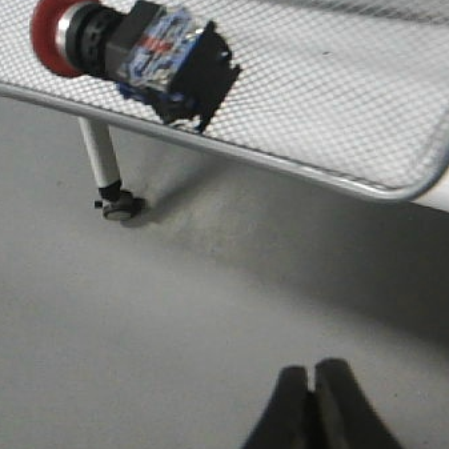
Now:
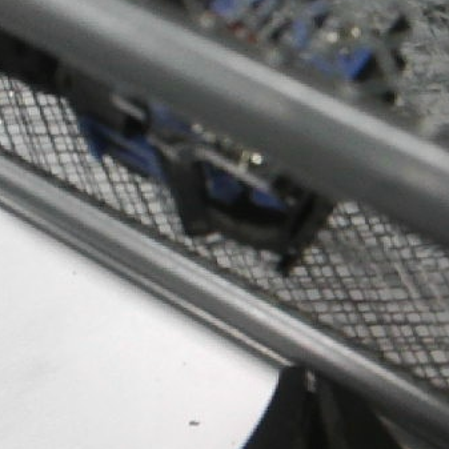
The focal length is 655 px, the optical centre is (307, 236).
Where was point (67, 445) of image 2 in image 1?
[265, 86]
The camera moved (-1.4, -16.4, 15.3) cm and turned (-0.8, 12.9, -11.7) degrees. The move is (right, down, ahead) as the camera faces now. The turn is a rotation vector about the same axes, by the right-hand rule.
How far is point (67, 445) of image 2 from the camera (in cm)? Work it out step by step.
Same point in image 1: (265, 86)
Lens distortion: small
Without the rotation = (265, 86) rotated by (0.8, -12.9, 11.7) degrees = (147, 50)
Parallax in y = 50 - 445 = -395 px
Pixels from centre = 50 - 236 = -186 px
Depth = (focal length * move down - pixels from centre * move ahead) / parallax = (655 * (-16.4) - (-186) * 15.3) / (-395) = (-10742 - (-2845.8)) / (-395) = -7896.2 / (-395) = 20.0 cm
